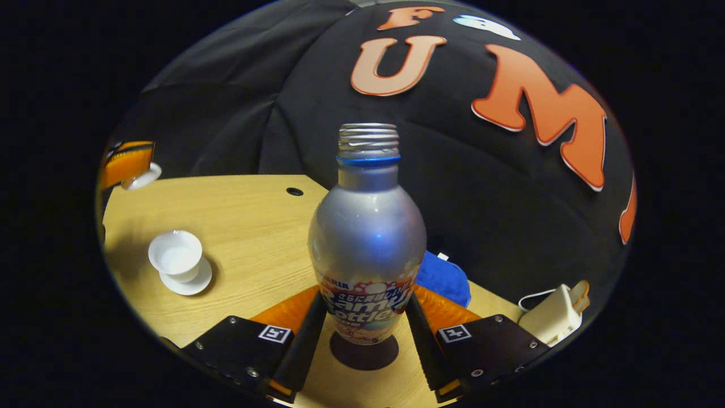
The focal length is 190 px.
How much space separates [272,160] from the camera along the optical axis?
576 mm

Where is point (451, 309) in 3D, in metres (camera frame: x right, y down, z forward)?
(0.057, 0.074, 0.092)

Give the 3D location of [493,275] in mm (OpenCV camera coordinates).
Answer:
(258, 151, 275)

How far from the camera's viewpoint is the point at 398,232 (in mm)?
74

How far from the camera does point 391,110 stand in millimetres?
330

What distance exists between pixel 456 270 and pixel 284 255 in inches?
11.71

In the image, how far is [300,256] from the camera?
9.38 inches

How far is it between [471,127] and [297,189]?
419 mm

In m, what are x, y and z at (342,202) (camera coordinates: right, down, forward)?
(-0.010, -0.003, 0.077)

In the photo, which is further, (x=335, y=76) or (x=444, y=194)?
(x=335, y=76)

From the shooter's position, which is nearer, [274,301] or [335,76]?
[274,301]

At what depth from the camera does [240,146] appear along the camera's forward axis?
0.513m

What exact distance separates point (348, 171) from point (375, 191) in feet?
0.049

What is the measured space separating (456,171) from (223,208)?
425 mm

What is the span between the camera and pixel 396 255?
73mm

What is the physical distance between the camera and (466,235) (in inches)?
11.72

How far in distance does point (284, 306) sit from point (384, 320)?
0.068m

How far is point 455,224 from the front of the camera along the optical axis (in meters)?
0.307

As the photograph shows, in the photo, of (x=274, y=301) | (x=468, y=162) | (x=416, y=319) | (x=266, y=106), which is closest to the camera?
(x=416, y=319)

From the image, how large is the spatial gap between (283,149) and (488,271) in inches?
27.22

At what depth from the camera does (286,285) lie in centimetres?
18.2

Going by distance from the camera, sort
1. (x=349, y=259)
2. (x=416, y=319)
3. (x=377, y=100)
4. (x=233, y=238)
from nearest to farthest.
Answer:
(x=349, y=259), (x=416, y=319), (x=233, y=238), (x=377, y=100)

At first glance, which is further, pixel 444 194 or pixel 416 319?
pixel 444 194
